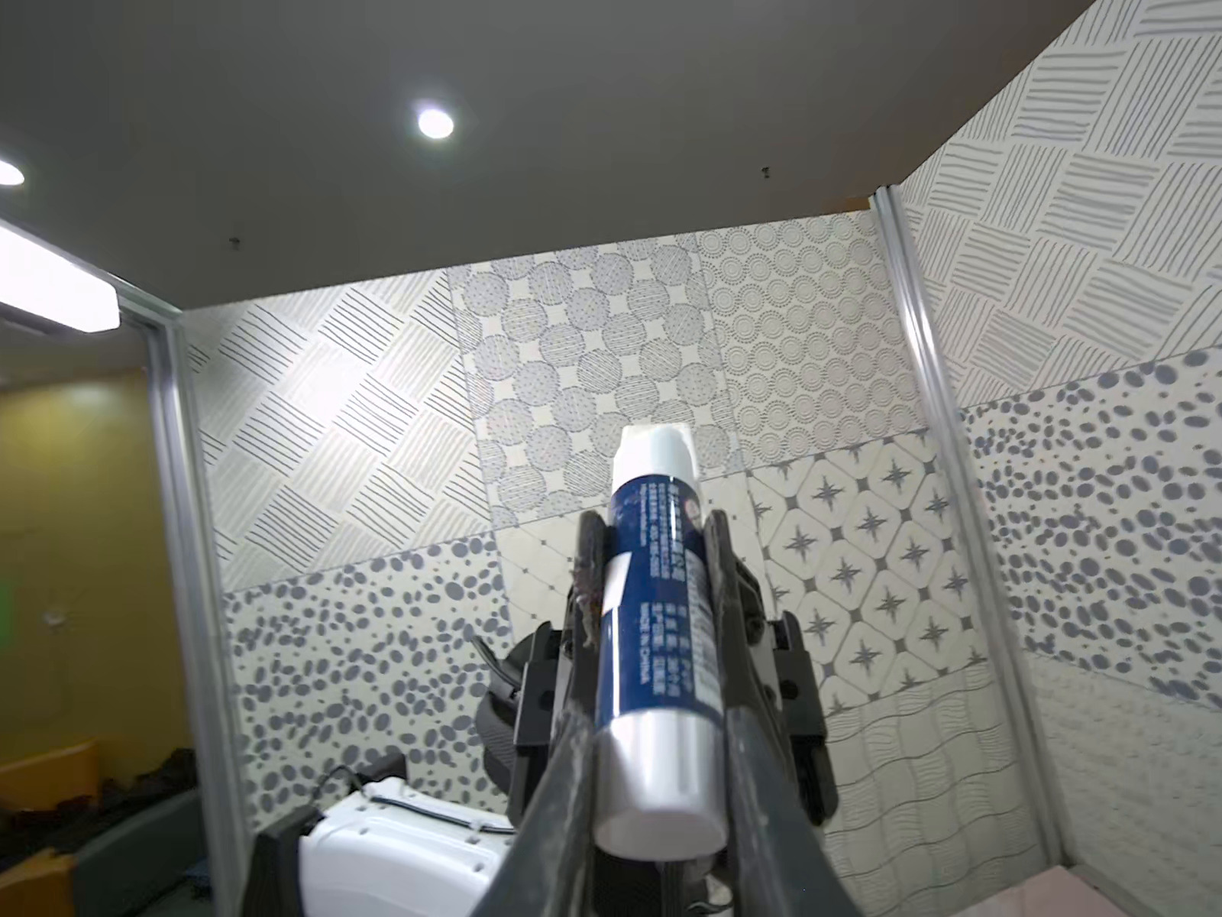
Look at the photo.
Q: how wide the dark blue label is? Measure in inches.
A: 0.9 in.
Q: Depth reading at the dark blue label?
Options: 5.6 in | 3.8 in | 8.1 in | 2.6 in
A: 3.8 in
